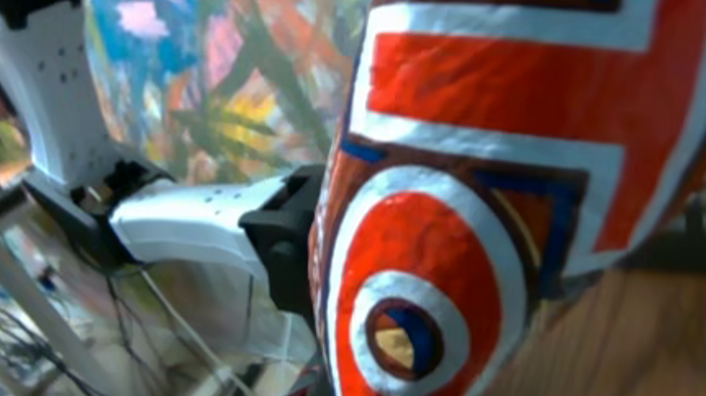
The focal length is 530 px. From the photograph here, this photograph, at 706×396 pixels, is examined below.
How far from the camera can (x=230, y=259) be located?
0.382m

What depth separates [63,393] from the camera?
217.8cm

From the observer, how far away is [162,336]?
212.2 centimetres

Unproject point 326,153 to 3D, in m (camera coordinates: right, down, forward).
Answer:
(-0.056, -0.099, 1.170)

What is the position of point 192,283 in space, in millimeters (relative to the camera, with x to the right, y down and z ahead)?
(-540, 290, 1810)

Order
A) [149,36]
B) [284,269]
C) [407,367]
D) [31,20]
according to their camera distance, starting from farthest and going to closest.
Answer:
[149,36]
[31,20]
[284,269]
[407,367]

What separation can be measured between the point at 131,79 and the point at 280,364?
1.041m

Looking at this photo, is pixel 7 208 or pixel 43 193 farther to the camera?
pixel 7 208

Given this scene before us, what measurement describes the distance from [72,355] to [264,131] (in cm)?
92.4

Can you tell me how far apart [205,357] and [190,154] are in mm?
926

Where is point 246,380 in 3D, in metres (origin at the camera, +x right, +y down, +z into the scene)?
(-0.359, 0.620, 1.817)

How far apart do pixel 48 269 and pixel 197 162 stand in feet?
4.755

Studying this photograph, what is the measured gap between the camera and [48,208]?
1.644 feet

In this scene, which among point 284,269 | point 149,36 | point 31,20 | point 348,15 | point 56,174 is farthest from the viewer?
point 149,36

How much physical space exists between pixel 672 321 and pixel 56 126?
1.608ft

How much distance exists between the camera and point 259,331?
176.1 cm

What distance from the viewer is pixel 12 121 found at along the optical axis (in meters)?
1.315

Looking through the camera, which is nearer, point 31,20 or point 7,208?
point 31,20

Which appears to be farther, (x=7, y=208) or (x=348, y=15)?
(x=7, y=208)

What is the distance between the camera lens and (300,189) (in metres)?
0.363

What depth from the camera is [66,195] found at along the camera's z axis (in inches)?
19.21

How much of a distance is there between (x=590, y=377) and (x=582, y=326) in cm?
4.4

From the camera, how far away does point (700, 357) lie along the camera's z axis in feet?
1.042
